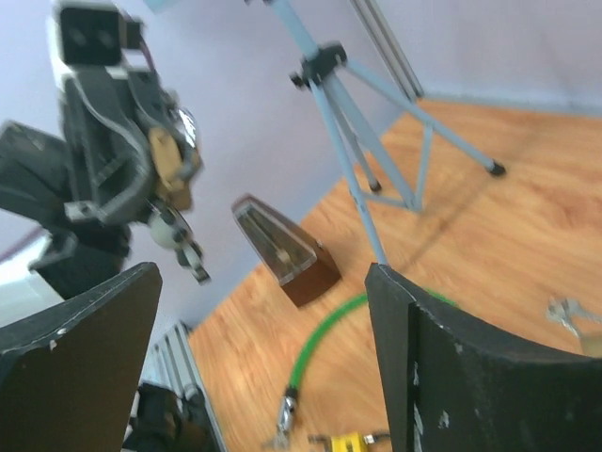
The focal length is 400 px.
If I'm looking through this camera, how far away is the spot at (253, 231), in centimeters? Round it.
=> Roughly 62 centimeters
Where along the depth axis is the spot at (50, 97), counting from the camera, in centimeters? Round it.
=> Roughly 62 centimeters
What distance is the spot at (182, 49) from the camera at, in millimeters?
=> Roughly 689 millimeters
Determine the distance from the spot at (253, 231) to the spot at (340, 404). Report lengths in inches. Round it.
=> Roughly 11 inches
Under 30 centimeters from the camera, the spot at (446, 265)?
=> No
